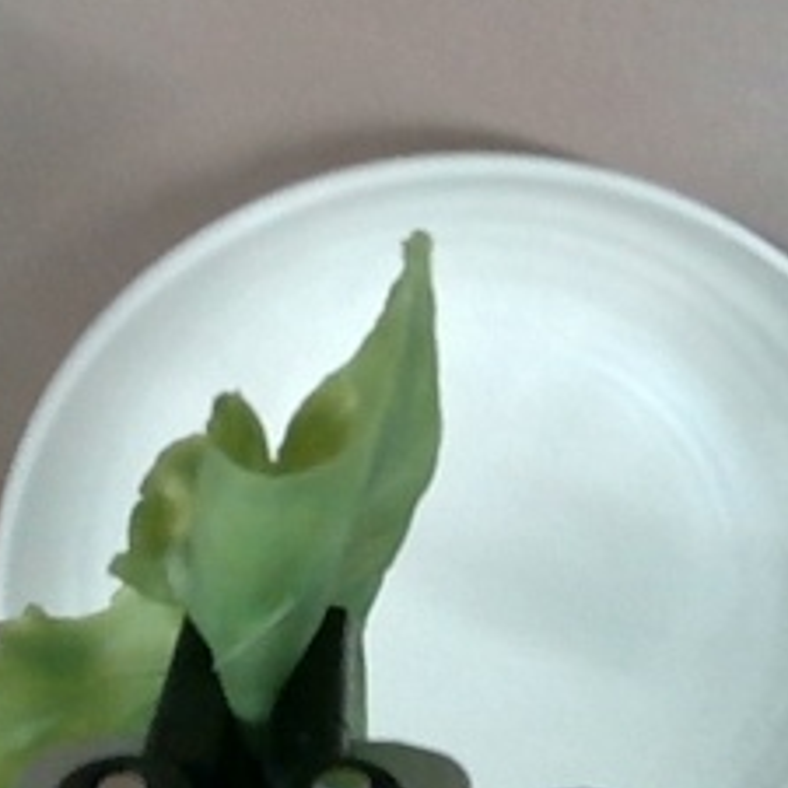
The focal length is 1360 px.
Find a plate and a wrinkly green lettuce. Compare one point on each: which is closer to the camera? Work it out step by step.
Plate: at (670, 593), depth ≈ 28.7 cm
Wrinkly green lettuce: at (250, 534), depth ≈ 14.5 cm
Compare the depths: 14.5 < 28.7
Closer to the camera: wrinkly green lettuce
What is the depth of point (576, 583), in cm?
28.8
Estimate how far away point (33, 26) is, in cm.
28.5
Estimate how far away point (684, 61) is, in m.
0.281
